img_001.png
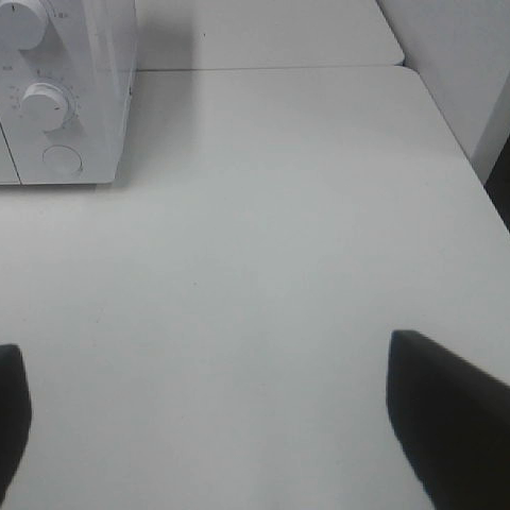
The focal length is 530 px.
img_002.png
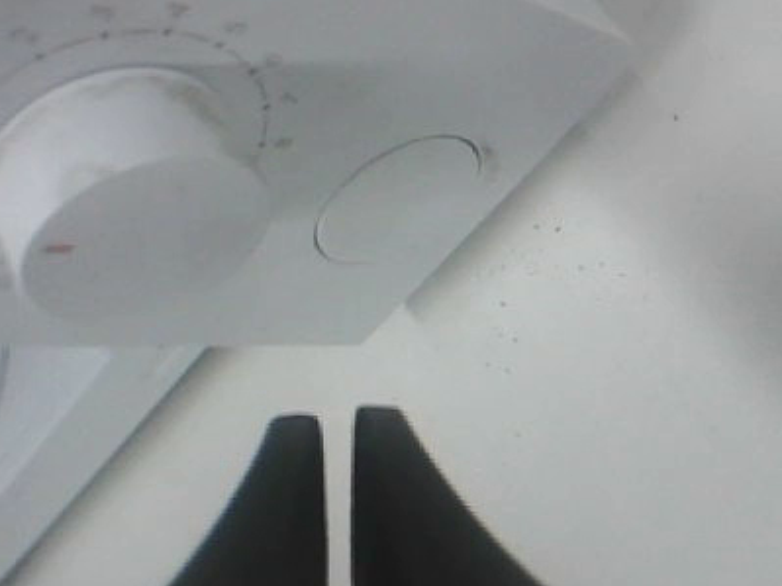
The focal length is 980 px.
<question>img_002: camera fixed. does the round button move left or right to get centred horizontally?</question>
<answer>Right</answer>
